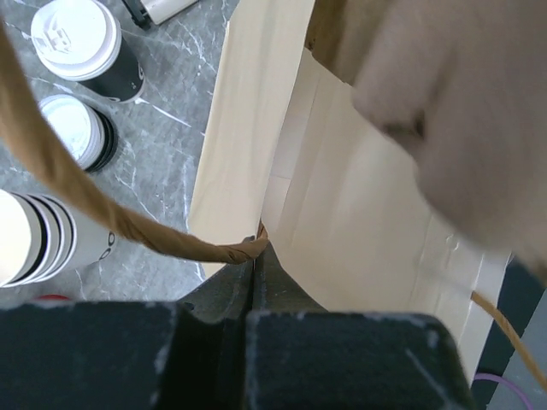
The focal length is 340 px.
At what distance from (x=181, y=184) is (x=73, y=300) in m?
0.21

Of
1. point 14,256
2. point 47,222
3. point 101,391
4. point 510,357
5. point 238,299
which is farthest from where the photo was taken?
point 510,357

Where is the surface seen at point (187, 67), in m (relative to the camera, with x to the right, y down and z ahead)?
(-0.116, -0.191, 0.457)

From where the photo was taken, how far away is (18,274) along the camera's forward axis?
274 millimetres

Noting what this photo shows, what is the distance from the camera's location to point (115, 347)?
0.03 metres

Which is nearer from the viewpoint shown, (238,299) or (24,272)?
(238,299)

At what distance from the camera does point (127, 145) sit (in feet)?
1.48

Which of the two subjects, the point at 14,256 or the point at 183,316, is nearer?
the point at 183,316

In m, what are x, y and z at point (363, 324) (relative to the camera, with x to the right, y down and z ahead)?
(0.009, 0.012, 0.033)

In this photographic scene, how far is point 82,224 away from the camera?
0.35 m

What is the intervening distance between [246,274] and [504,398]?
17.95 inches

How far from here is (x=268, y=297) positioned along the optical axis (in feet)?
0.27

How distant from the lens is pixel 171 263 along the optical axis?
43.3cm

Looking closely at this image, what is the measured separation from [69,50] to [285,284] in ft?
1.24

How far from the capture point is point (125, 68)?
1.285ft

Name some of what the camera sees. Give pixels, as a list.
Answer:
- paper bag (342, 205)

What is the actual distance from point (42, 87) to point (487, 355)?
0.68 metres

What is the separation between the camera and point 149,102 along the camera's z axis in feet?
1.49
